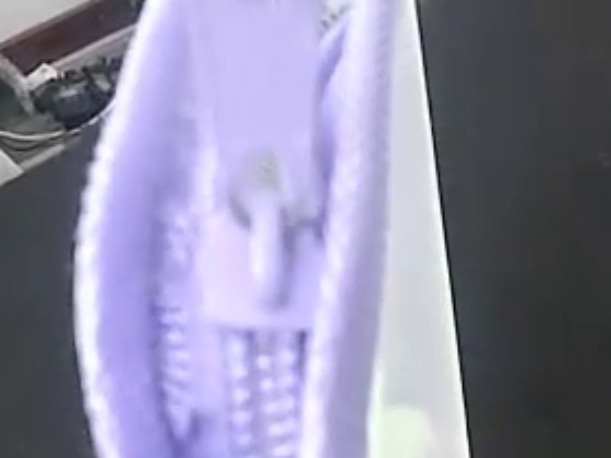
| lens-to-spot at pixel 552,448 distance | 30.1 cm |
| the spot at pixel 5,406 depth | 34.8 cm |
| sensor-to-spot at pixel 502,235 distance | 36.3 cm |
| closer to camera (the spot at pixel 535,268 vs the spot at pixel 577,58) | the spot at pixel 535,268 |
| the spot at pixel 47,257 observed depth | 39.4 cm |
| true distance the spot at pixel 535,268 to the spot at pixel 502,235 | 2.0 cm |
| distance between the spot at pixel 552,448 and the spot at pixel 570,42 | 19.7 cm |
